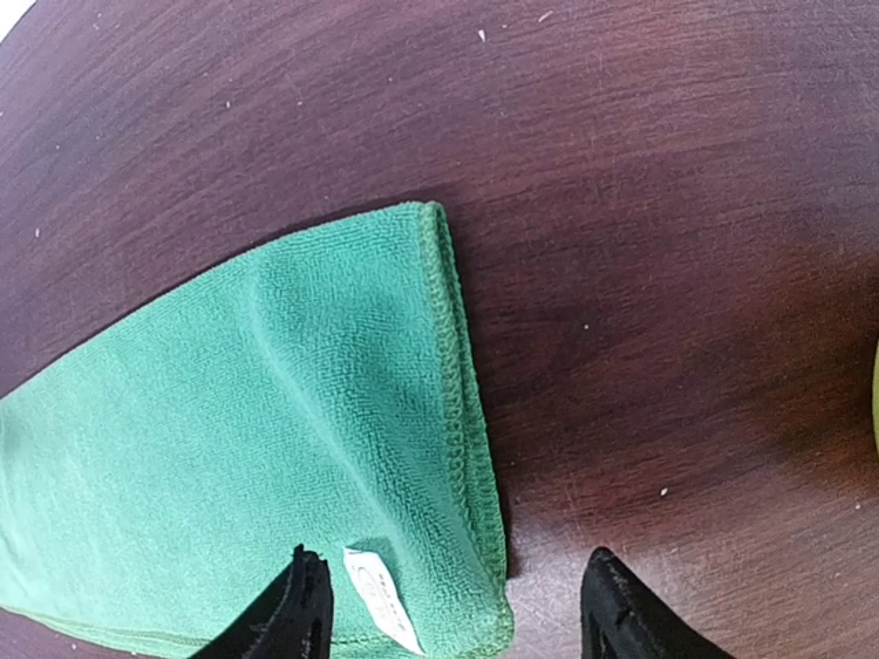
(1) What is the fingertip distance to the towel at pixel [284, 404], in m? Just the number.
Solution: 0.081
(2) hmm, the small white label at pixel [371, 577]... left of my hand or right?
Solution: left
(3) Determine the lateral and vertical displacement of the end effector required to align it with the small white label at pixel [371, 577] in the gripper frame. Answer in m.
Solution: left: 0.024, then down: 0.033
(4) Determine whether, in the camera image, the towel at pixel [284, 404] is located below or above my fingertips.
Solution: above
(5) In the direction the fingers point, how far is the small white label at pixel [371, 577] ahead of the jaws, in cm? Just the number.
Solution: 2.3
